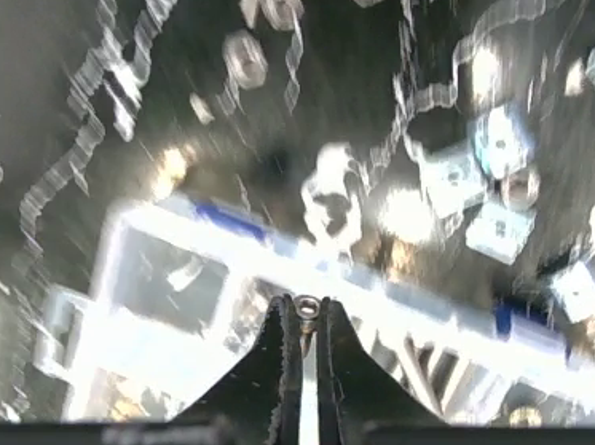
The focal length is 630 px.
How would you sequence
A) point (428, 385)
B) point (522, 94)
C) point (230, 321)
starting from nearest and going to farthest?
point (522, 94), point (428, 385), point (230, 321)

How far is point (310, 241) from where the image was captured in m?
0.252

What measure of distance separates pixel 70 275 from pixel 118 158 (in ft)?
0.205

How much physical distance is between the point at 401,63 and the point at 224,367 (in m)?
0.145

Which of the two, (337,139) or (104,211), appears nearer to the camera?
(337,139)

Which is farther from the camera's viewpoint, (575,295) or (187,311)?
(187,311)

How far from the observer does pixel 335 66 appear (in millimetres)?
226

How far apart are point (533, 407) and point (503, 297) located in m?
0.052

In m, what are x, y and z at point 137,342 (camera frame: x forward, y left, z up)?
(0.264, 0.067, -0.050)

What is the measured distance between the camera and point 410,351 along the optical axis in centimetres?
24.2

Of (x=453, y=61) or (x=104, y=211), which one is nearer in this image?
(x=453, y=61)

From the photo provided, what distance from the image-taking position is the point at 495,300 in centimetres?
24.5

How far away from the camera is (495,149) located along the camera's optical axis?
22.2 centimetres

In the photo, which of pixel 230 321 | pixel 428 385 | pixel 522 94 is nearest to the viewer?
pixel 522 94

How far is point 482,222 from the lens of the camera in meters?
0.231

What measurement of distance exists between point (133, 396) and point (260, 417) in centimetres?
23.6

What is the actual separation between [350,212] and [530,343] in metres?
0.082

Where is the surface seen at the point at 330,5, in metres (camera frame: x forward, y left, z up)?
(0.218, -0.012, 0.076)

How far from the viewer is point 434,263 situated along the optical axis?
24.5 centimetres

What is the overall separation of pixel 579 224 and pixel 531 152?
0.033 meters

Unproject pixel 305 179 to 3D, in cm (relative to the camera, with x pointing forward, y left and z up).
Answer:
(24.3, -0.3, 1.7)

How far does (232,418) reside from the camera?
7.9 cm

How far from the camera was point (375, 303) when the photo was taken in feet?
0.707
